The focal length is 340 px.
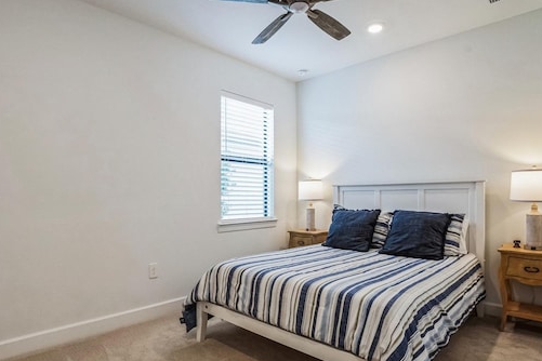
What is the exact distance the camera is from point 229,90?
383 cm

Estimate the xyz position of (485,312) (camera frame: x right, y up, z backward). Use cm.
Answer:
(196, -122, -321)

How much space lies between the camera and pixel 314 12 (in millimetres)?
2433

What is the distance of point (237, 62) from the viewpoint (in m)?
3.93

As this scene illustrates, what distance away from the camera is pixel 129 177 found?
9.57 ft

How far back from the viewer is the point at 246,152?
4050mm

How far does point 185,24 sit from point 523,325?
391 cm

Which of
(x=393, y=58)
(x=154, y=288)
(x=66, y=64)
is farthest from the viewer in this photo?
(x=393, y=58)

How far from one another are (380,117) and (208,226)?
2284 millimetres

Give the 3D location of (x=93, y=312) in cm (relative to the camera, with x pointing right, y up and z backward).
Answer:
(-143, -107, -263)

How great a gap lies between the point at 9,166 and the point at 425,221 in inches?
129

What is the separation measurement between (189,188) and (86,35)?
1.57 metres

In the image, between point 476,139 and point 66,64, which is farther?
point 476,139

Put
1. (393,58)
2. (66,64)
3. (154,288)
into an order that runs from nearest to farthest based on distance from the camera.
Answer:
(66,64) → (154,288) → (393,58)

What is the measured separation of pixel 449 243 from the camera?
299cm

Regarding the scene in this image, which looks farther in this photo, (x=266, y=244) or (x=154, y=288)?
(x=266, y=244)

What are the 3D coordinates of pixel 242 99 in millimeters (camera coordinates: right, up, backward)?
(-335, 932, -3999)

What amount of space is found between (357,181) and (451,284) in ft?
6.35

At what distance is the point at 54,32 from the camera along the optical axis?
2.54m

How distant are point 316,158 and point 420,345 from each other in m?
3.07

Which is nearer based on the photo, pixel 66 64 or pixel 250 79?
pixel 66 64

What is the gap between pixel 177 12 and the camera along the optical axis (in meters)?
2.91

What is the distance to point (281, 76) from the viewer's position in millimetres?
4494
